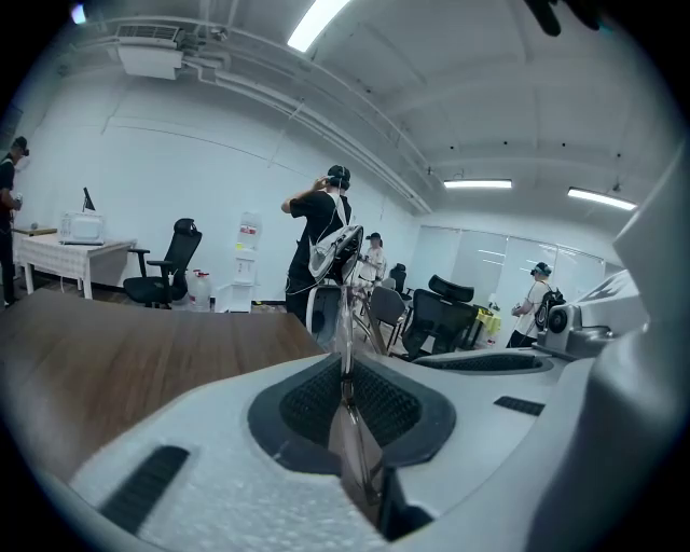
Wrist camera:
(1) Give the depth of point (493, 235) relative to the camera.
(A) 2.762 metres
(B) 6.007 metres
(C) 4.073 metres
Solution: (A) 2.762 metres
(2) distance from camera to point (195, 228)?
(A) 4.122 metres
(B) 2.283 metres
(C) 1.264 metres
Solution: (C) 1.264 metres
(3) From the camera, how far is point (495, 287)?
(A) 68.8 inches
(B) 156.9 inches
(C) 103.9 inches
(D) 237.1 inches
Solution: (C) 103.9 inches
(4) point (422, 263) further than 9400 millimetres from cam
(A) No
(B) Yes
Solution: (A) No
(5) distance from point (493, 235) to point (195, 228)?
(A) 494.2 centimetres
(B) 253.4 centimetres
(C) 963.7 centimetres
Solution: (A) 494.2 centimetres
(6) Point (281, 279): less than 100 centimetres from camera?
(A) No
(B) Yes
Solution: (A) No
